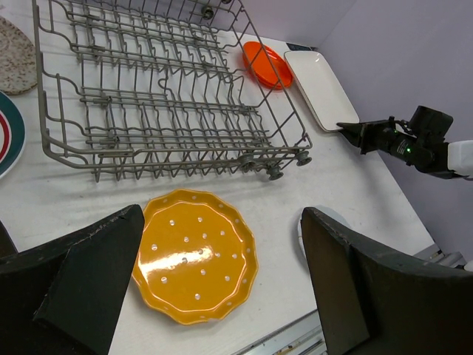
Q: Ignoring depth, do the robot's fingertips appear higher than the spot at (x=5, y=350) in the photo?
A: yes
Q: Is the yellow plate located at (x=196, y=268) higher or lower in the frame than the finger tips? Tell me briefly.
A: In the frame, the yellow plate located at (x=196, y=268) appears lower than the finger tips.
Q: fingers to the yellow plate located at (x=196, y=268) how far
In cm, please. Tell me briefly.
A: roughly 29 centimetres
